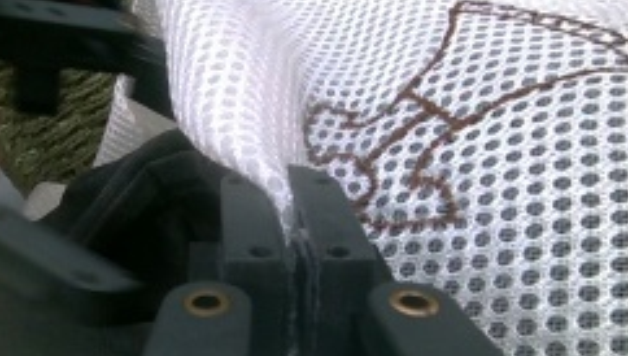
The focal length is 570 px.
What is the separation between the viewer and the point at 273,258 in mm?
77

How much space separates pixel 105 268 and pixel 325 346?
0.070 metres

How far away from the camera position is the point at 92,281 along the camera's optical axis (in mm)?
123

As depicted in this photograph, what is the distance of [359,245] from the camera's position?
0.081m

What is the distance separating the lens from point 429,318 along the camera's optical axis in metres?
0.070

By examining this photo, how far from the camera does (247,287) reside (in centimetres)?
7.6

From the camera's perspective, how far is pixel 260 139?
111 mm

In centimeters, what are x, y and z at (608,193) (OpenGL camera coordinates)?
(5.1, -0.3, -10.8)

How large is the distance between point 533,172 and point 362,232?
0.054 metres

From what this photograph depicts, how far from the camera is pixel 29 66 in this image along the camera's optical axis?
0.556 ft

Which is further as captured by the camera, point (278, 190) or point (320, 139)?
point (320, 139)

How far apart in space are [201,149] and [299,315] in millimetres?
45

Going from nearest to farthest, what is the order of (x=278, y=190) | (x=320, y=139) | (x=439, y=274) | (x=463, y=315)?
(x=463, y=315) < (x=278, y=190) < (x=439, y=274) < (x=320, y=139)

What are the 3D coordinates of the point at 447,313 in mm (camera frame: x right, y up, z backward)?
(16, -16, -71)

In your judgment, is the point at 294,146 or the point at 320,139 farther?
the point at 320,139

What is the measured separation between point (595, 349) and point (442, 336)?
0.044 meters

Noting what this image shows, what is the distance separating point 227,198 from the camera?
9.2 cm

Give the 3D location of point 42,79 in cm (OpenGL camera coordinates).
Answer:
(-9.0, 3.3, -17.6)

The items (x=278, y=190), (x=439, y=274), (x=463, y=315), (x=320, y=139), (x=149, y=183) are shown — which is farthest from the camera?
(x=320, y=139)

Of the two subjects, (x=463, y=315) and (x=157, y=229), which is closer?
(x=463, y=315)

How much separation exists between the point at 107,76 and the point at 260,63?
168mm

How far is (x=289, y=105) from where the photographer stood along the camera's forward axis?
0.144 meters

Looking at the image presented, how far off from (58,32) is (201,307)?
131 mm
